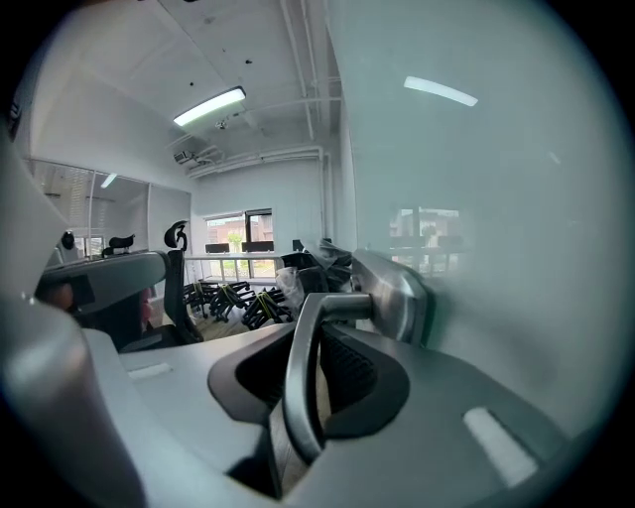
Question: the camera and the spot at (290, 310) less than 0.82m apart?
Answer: No.

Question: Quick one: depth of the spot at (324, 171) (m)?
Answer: 3.09m.

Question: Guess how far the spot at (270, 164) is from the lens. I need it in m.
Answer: 3.24m.

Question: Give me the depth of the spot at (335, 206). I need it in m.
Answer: 3.04m.

